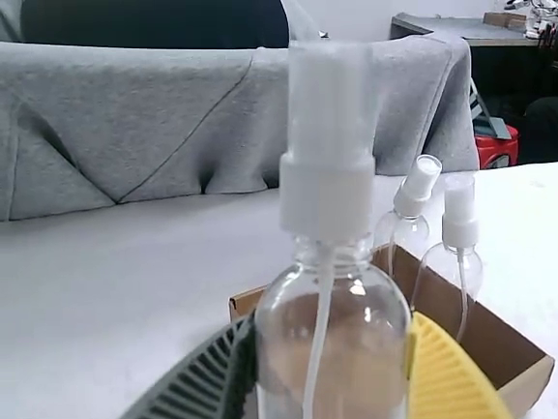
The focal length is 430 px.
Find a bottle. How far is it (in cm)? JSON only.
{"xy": [455, 260], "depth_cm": 27.8}
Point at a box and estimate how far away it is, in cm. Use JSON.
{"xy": [490, 338], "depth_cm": 30.4}
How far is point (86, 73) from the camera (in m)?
0.306
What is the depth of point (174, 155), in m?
0.410
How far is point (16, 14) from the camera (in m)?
0.496
